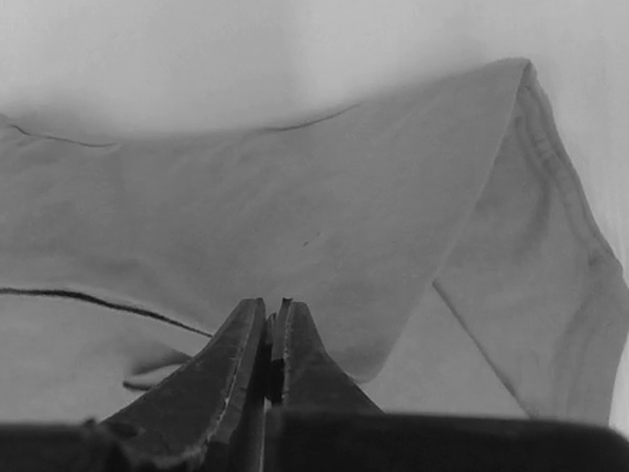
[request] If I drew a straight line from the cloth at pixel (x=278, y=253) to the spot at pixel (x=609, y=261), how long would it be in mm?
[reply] roughly 154 millimeters
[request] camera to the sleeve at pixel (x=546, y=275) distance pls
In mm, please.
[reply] roughly 290 millimeters
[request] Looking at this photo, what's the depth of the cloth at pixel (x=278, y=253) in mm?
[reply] roughly 290 millimeters
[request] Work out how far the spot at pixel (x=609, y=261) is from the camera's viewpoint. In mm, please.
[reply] roughly 288 millimeters
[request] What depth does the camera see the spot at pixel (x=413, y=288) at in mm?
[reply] roughly 289 millimeters
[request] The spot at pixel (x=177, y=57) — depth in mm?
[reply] roughly 297 millimeters
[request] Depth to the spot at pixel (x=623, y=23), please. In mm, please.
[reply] roughly 285 millimeters
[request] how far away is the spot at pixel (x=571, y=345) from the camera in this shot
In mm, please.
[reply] roughly 290 millimeters
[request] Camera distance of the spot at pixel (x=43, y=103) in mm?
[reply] roughly 301 millimeters
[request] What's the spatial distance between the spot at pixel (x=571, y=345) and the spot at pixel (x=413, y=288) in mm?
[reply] roughly 78 millimeters
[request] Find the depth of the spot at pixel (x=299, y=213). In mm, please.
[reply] roughly 292 millimeters
